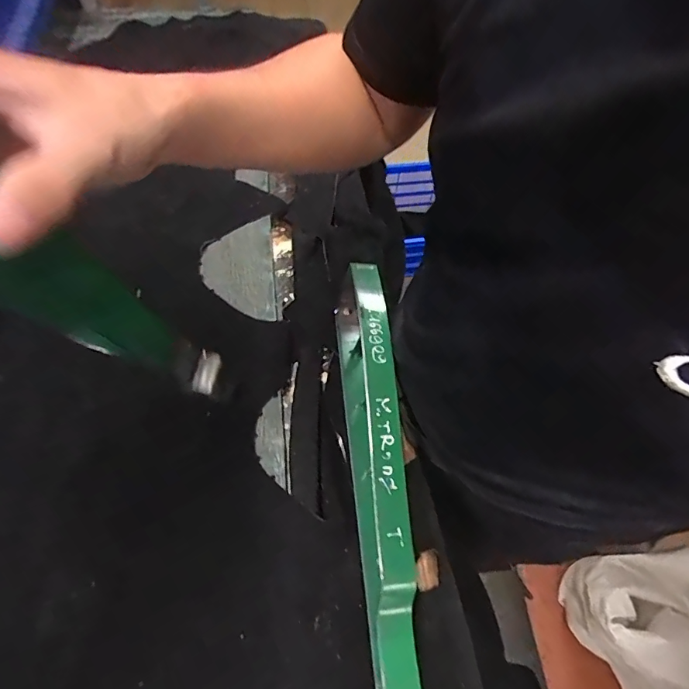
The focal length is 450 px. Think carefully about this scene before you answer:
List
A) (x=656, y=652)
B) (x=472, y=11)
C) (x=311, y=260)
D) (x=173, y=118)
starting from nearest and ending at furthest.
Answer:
1. (x=472, y=11)
2. (x=173, y=118)
3. (x=311, y=260)
4. (x=656, y=652)

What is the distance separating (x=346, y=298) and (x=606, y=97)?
0.39 metres

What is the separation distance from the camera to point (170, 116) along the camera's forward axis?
235 millimetres

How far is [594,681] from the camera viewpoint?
3.809 feet

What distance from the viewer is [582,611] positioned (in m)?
1.13

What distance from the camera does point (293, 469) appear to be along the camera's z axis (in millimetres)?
471

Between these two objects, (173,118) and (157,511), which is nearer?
(173,118)

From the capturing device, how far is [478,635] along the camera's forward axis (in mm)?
475

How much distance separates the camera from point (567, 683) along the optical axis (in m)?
1.16

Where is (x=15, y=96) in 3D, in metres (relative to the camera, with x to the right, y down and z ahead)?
(-0.138, -0.104, 0.185)

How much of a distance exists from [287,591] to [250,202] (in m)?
0.50

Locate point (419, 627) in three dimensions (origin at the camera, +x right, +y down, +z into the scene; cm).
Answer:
(6.6, 24.8, 39.2)

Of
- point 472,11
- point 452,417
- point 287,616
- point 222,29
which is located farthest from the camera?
point 222,29

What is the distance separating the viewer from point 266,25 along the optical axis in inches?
35.50

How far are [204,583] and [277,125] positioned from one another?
15.12 inches

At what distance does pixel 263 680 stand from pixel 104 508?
21.8cm

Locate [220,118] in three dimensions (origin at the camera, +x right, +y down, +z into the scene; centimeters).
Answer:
(-7.4, -13.6, 26.6)

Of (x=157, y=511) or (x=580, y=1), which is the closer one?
(x=580, y=1)

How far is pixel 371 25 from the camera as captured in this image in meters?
0.33

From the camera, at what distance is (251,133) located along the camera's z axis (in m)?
0.29

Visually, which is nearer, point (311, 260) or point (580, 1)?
point (580, 1)

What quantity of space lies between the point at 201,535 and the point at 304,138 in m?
0.38

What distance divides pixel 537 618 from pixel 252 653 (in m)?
1.15
